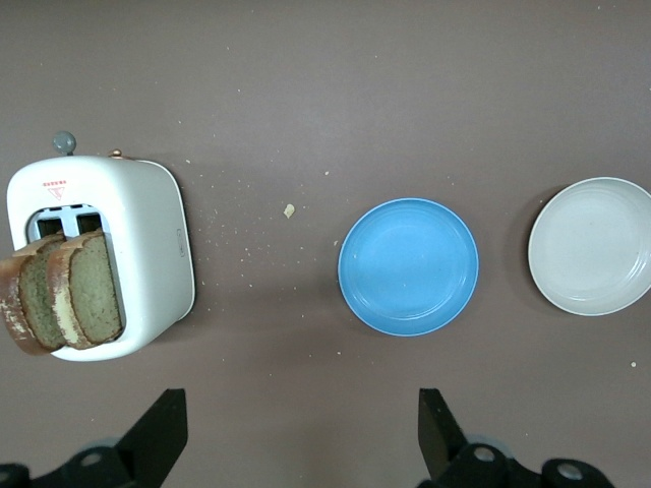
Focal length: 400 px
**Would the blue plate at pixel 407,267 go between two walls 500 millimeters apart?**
yep

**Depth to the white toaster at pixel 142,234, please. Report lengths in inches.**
It's about 17.0 inches away.

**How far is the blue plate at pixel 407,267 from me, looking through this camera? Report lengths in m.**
It's roughly 0.571 meters from the lens.

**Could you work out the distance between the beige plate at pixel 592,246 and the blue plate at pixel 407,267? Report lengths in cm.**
roughly 27.0 centimeters

